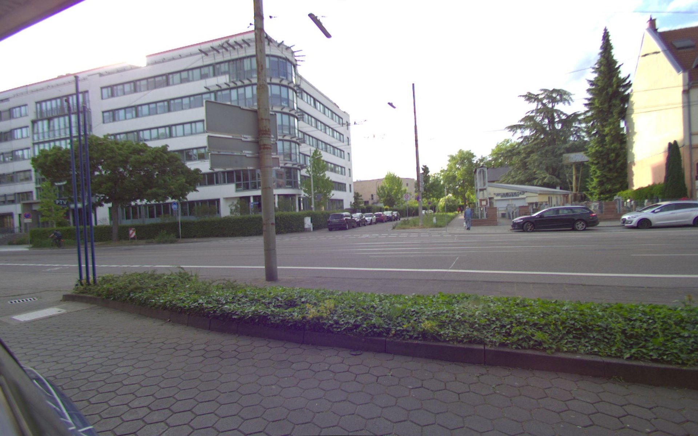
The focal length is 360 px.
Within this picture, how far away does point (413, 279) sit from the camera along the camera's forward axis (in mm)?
9491

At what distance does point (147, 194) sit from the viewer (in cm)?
2998

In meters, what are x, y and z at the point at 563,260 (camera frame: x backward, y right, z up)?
(-10.69, 6.48, -1.26)

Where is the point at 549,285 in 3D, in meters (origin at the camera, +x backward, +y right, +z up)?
(-7.31, 4.14, -1.35)

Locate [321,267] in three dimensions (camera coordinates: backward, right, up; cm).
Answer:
(-1209, -73, -165)

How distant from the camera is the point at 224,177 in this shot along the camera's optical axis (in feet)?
141

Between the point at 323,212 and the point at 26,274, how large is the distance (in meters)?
32.1

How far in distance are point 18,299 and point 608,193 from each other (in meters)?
47.4

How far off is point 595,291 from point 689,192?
2819 centimetres

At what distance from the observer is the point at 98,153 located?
104 ft

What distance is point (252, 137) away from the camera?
368 inches

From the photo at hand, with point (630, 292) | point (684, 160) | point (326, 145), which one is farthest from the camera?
point (326, 145)

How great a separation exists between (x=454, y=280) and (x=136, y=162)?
1149 inches

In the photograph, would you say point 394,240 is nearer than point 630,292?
No

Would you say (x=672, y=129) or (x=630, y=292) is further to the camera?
(x=672, y=129)

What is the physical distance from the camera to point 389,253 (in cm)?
1485

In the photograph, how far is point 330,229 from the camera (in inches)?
1347

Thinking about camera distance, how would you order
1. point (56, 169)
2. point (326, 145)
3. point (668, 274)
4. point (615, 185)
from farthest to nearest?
point (326, 145) → point (615, 185) → point (56, 169) → point (668, 274)

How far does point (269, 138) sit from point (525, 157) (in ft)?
249

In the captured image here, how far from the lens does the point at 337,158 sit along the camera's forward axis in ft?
220

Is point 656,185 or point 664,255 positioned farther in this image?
point 656,185

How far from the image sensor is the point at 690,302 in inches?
227

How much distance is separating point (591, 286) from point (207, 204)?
41952 millimetres
